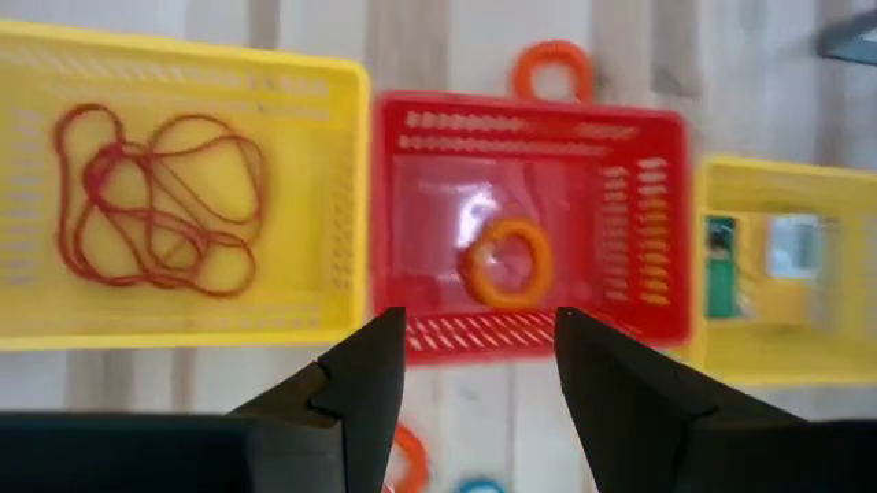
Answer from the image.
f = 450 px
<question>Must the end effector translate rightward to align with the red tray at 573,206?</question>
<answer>yes</answer>
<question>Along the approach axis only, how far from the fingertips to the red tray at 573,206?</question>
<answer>0.16 meters</answer>
